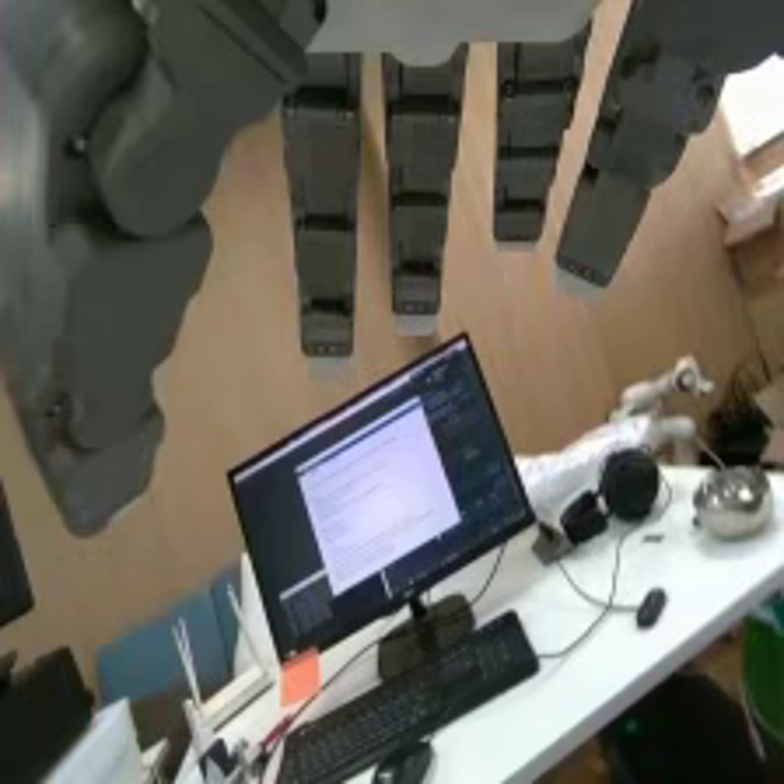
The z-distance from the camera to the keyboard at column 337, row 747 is 75.2 centimeters.
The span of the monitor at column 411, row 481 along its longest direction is 53.3 centimeters.
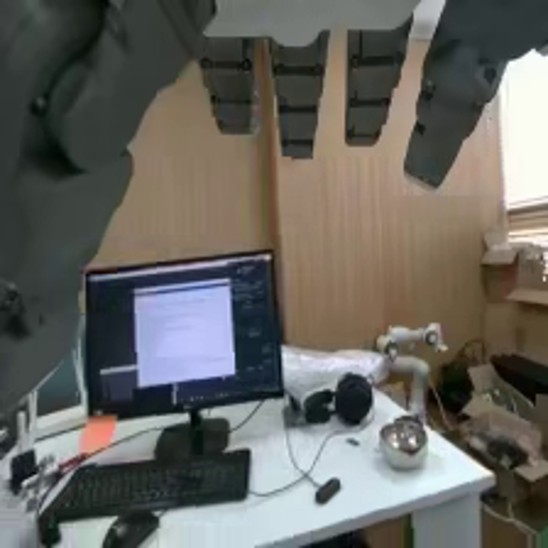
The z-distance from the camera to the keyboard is 74.9 centimeters.
